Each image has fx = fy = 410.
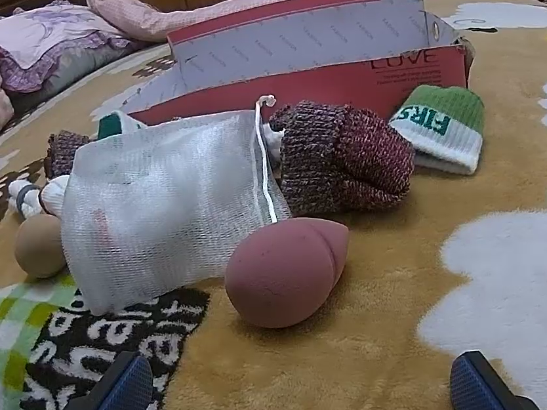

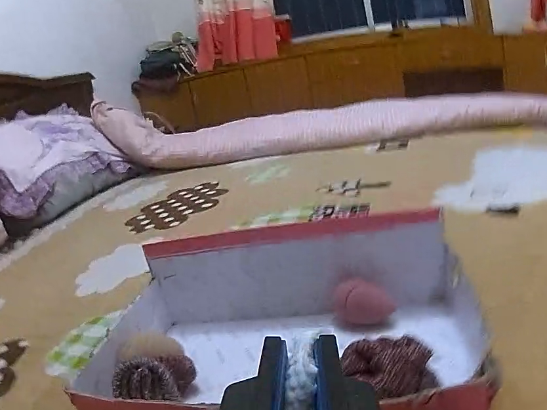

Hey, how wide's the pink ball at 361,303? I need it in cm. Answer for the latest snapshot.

5.1 cm

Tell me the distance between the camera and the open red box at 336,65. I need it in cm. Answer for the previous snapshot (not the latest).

23.7 cm

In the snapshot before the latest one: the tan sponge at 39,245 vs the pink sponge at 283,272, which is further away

The tan sponge

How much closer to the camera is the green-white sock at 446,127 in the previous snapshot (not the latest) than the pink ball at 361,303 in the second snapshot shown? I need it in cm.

11.5 cm

